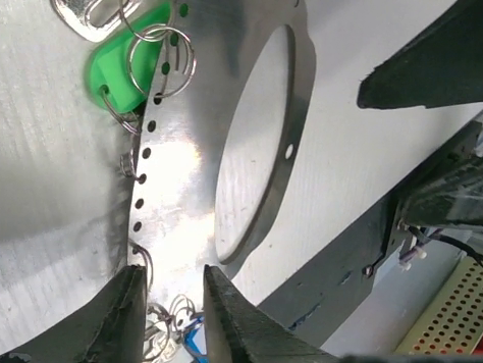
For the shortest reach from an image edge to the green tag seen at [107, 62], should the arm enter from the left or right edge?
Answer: left
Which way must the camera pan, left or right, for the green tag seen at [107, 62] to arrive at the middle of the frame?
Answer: left
